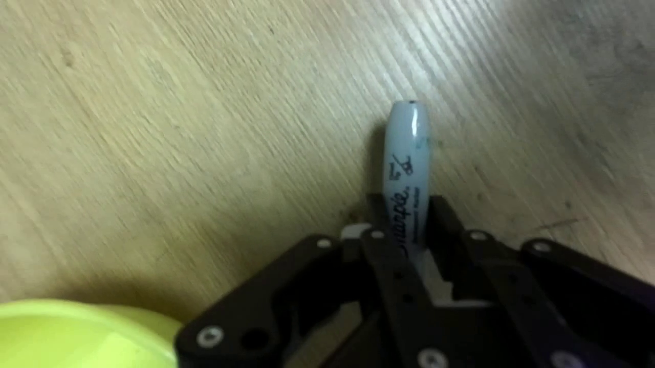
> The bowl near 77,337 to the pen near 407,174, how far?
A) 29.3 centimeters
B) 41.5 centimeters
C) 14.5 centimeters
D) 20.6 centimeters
D
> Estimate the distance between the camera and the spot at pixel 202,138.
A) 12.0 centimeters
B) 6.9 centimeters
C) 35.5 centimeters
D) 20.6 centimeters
D
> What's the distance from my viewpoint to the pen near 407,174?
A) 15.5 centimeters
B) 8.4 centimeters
A
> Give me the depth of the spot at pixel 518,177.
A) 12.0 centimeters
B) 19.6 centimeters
B
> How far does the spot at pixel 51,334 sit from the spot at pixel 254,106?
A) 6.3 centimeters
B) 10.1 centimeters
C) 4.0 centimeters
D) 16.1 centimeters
D
